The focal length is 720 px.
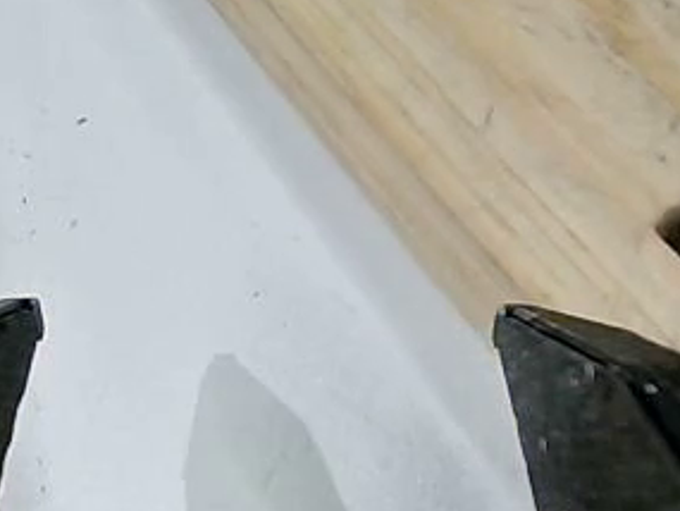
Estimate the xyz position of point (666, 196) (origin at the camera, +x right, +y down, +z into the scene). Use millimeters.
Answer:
(47, -8, 108)

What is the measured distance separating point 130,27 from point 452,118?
3.73 inches

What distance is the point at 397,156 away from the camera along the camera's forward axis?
0.12m

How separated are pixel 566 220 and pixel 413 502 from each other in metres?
0.05

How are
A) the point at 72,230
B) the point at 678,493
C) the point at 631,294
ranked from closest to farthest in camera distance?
the point at 678,493 < the point at 631,294 < the point at 72,230

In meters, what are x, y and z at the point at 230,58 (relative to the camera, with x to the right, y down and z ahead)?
(-0.025, -0.045, 0.164)

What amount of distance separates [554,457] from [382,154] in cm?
6.2

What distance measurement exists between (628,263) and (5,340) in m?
0.08

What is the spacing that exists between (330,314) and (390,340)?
0.01 m

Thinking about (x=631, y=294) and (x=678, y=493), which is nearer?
(x=678, y=493)

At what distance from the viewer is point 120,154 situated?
15.7 cm

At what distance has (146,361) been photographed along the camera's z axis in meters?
0.13

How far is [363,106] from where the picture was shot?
0.408ft

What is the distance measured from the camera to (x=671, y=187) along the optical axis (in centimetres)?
10.9

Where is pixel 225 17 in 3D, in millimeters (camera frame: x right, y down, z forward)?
(-26, -54, 166)

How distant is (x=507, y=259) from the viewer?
4.25 inches

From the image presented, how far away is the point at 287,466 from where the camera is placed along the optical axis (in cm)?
12.2

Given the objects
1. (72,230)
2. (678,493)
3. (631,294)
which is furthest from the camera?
(72,230)

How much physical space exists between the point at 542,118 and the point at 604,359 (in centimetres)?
5.2

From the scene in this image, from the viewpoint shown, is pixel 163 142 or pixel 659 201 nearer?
pixel 659 201

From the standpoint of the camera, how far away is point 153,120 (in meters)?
0.16

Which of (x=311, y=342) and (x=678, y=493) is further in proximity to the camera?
(x=311, y=342)

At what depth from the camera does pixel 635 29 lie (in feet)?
0.40
